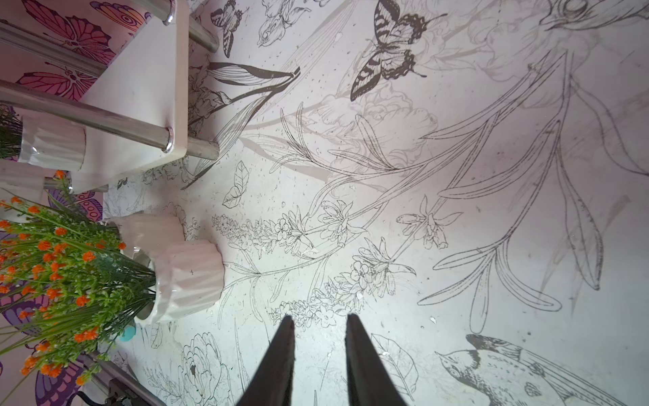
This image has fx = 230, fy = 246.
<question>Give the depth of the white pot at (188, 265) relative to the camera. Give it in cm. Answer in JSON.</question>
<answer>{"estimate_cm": 27.9}</answer>
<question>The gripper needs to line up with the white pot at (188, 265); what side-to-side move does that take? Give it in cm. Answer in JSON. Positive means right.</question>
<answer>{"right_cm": -16.1}</answer>
